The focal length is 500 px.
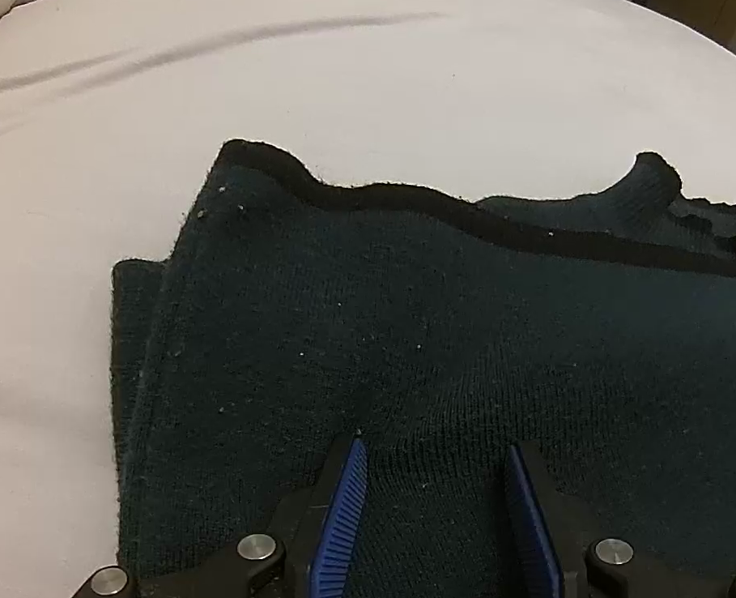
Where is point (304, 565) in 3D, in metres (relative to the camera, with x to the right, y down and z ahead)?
(-0.012, 0.044, 0.075)

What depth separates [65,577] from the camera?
0.09 m

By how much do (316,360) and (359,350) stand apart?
0.01 metres

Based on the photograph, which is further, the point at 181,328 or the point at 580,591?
the point at 181,328

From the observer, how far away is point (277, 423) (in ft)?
0.40

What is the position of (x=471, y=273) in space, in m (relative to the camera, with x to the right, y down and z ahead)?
(0.034, -0.009, 0.165)

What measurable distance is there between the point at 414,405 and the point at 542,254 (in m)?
0.08

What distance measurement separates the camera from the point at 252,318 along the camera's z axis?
138mm

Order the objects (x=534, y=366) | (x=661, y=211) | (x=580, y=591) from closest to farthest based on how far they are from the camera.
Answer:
(x=580, y=591)
(x=534, y=366)
(x=661, y=211)

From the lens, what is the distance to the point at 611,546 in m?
0.07

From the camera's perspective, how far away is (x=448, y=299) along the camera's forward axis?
156 millimetres

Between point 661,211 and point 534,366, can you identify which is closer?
point 534,366

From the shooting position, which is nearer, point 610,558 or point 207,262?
point 610,558

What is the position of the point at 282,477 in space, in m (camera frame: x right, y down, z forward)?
(-0.021, 0.042, 0.113)

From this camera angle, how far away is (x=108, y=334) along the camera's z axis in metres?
0.15

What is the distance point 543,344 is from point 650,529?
64mm

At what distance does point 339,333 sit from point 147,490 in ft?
0.22

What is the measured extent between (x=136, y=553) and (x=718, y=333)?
0.648 ft

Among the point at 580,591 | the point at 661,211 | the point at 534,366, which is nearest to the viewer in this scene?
the point at 580,591

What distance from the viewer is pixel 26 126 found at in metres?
0.26

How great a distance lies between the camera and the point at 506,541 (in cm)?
10.7

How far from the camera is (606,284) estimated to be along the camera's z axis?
0.554 feet

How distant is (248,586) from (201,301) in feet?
0.28
